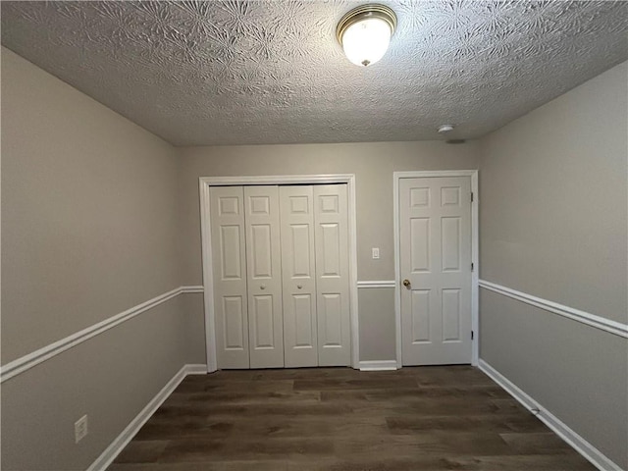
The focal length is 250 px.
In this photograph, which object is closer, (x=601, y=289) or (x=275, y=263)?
(x=601, y=289)

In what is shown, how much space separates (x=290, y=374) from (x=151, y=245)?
1820 mm

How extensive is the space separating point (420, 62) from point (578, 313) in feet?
6.00

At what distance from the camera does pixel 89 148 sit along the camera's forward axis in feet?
5.21

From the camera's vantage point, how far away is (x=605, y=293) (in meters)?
1.49

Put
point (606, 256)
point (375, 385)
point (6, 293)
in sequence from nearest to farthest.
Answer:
point (6, 293), point (606, 256), point (375, 385)

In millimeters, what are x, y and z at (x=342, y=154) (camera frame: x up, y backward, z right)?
(836, -2633, 299)

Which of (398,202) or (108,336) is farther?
(398,202)

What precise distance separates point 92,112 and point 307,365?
9.12 ft

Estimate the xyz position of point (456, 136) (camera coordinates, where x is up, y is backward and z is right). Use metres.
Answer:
(0.97, -2.50, 1.40)

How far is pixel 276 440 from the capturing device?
1.78 metres

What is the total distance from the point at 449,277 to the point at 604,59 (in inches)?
75.2

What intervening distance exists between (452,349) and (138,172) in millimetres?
3411

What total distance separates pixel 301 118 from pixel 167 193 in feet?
4.87

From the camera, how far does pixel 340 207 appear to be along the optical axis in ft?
8.82

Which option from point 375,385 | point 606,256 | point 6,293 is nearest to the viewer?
point 6,293

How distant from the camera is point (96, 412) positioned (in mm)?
1576

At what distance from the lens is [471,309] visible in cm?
268

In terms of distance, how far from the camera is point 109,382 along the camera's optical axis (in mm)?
1684

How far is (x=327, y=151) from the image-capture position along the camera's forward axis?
2.63 meters

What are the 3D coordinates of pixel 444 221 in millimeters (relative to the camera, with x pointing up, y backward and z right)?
(148, -2656, 1365)

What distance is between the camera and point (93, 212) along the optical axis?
5.25ft

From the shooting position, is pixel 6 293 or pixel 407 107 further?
pixel 407 107
